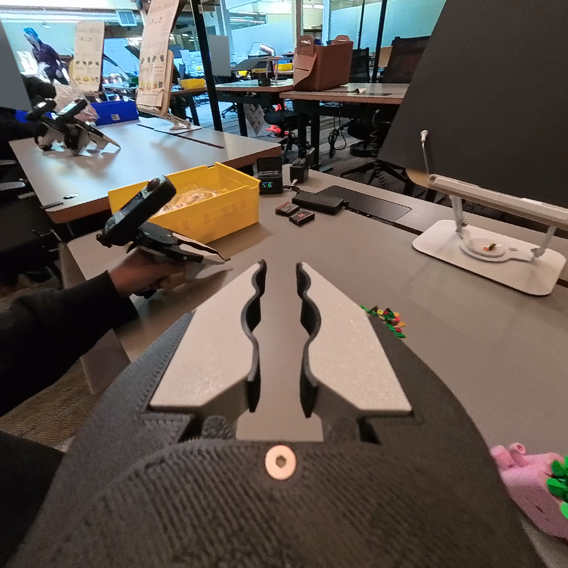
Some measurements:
1. Tell me if point x=466, y=390 is farther away than the white stand at x=491, y=259.
A: No B: Yes
A
2. Estimate how far from the lens the yellow bin at x=189, y=209 is.
A: 1047 mm B: 503 mm C: 241 mm
B
3. Say which is more distant from the camera: point x=33, y=42 or point x=536, y=65.
A: point x=33, y=42 B: point x=536, y=65
A
4. What is the depth value of point x=459, y=13?
A: 412 mm B: 193 mm
A
5. What is the distance between the yellow bin at x=189, y=209 and the white stand at x=491, y=259, measured point to point?
A: 581 mm B: 274 mm C: 1232 mm
A
6. Give the range difference of point x=540, y=269 relative to point x=534, y=61.
A: 107 mm B: 256 mm C: 165 mm D: 69 mm
A
